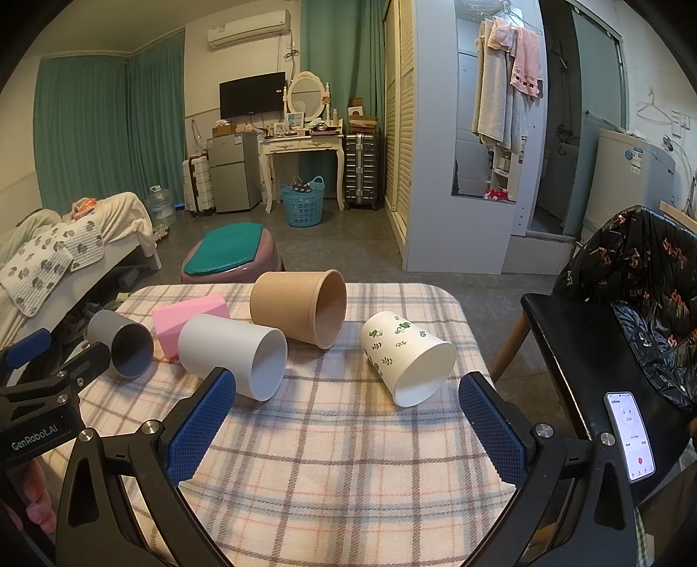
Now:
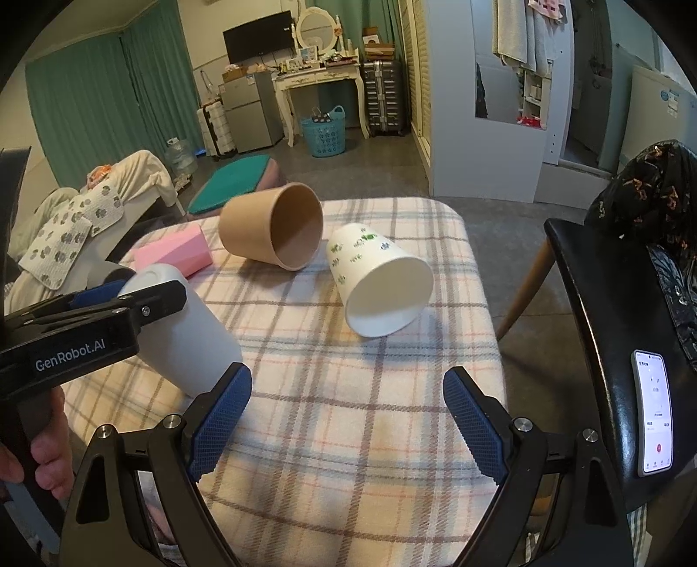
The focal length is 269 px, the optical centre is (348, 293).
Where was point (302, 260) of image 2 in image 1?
[331, 339]
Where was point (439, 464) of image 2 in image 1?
[475, 496]
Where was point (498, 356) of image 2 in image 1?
hidden
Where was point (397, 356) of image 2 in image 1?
[428, 420]
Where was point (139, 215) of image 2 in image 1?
[118, 259]
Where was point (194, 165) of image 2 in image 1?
[173, 217]
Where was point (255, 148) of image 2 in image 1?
[234, 209]
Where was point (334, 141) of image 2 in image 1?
[312, 212]
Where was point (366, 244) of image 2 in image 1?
[406, 332]
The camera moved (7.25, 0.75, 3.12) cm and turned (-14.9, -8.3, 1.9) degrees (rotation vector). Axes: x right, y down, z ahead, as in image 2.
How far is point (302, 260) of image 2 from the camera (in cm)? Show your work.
Match in image 1: (331, 339)
Lens distortion: small
Corrected for the turn = (331, 339) rotated by (14.9, 8.3, -1.9) degrees = (371, 268)
Disparity in x = 371 - 302 = 69 px
Pixels from centre = 371 - 348 = 23 px
Depth = (focal length × move right - pixels from centre × move ahead) / disparity = (269 × 7.25 - 23 × 3.12) / 69 = (1950.25 - 71.76) / 69 = 1878.49 / 69 = 27.2 cm
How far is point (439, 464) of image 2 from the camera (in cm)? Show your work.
Match in image 1: (475, 496)
Lens distortion: too large to triangulate
Estimated depth ≈ 14.0 cm
